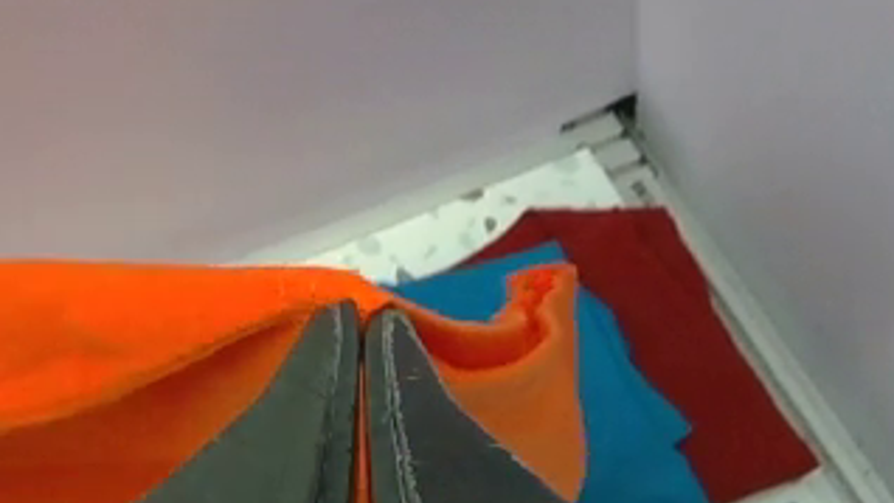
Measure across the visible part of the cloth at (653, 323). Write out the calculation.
Actual size ≈ 24.2 cm
Endpoints: (542, 212), (804, 474)
Size in the image = √((804 − 542)² + (474 − 212)²) = 371 px
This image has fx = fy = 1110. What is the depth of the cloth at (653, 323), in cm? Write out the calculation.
Distance from the camera = focal length × actual size ÷ size in the image = 1110 × 24.2 ÷ 371 = 72.4 cm
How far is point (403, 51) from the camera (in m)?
0.750
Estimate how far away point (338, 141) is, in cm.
79.0
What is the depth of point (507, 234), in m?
0.783
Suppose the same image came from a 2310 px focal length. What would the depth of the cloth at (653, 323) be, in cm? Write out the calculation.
Distance from the camera = focal length × actual size ÷ size in the image = 2310 × 24.2 ÷ 371 = 150.7 cm
